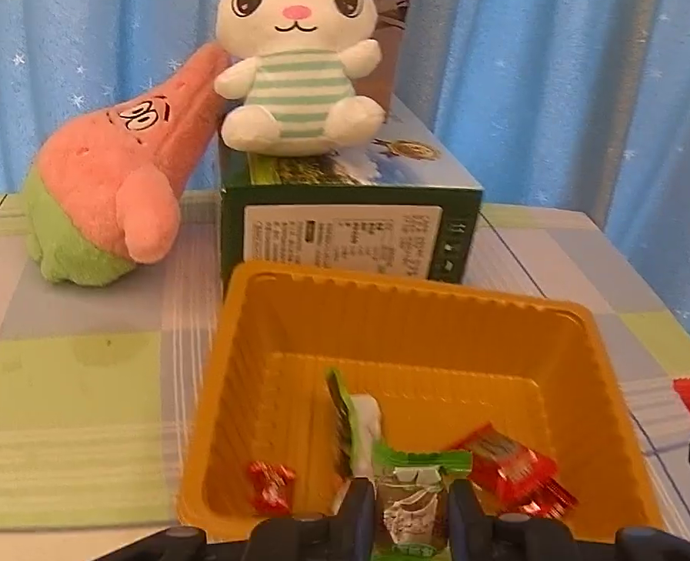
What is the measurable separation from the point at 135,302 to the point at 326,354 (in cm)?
17.8

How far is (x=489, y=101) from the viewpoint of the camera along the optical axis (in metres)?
0.764

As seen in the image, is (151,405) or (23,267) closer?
(151,405)

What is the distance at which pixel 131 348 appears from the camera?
433 mm

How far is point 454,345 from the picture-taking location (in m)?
0.434

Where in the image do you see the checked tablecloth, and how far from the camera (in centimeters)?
[44,405], 37.2 centimeters

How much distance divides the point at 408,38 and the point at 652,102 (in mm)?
359

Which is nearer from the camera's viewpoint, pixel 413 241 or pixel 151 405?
pixel 151 405

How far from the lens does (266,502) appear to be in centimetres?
31.5

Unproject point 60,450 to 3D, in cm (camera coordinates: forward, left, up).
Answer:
(34.5, 19.7, -10.8)

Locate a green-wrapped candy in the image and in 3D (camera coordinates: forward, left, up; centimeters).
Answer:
[412,518], at (13.5, -1.6, -5.9)

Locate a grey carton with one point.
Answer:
[385, 20]

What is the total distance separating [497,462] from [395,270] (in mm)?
187

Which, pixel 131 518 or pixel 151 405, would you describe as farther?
pixel 151 405

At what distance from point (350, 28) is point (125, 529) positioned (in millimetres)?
373

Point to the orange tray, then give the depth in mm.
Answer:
(429, 302), 417 mm

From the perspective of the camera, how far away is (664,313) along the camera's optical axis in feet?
1.862

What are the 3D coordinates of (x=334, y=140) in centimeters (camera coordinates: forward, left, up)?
(41.6, 0.9, 10.3)

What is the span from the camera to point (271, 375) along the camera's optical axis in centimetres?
41.8

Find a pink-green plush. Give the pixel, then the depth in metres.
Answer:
(120, 179), 0.445 metres

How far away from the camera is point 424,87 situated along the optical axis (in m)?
0.654

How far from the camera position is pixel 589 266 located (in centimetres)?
62.7

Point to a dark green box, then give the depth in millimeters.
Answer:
(352, 226), 437 millimeters
